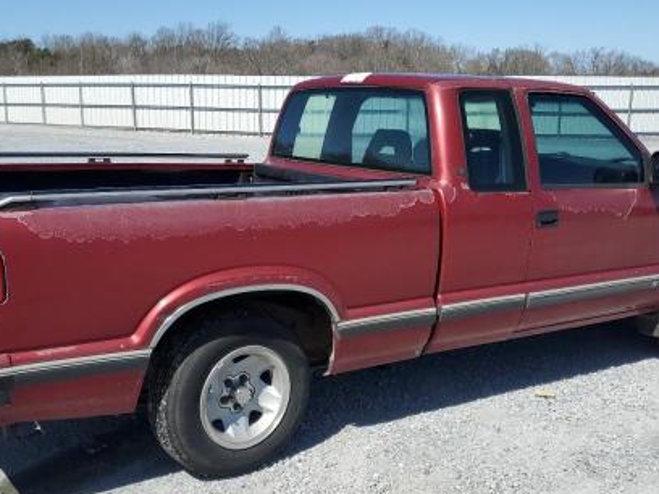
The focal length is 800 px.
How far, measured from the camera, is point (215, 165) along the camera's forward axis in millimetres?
5611

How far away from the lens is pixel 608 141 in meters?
5.08

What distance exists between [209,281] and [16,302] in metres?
0.80

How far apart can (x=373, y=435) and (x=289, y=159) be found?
204 centimetres

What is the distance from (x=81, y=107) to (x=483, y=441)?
1243 inches

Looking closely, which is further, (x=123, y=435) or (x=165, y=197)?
(x=123, y=435)

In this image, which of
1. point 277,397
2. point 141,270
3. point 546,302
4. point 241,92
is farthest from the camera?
point 241,92

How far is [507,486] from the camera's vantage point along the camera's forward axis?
3.80m

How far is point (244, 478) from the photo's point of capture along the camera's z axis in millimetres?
3842

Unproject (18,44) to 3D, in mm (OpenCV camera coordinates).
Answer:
(-27039, -17585, 70025)

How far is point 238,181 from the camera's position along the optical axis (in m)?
5.72

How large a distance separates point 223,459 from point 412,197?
5.22 ft

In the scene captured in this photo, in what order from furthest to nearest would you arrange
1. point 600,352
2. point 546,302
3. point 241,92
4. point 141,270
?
point 241,92 → point 600,352 → point 546,302 → point 141,270

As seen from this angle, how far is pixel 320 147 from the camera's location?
5.20 meters

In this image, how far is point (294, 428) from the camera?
3998 millimetres

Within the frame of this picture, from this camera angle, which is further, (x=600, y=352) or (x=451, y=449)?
(x=600, y=352)

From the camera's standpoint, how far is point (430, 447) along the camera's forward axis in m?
4.19

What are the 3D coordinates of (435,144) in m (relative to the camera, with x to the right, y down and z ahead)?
(0.56, -0.54, 4.30)

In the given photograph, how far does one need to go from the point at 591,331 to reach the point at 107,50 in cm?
5962

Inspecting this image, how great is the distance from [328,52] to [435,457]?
51.6 metres

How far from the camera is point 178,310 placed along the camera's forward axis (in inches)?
135

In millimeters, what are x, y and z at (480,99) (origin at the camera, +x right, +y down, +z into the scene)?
(837, -817, 4511)

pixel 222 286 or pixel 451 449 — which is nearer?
pixel 222 286
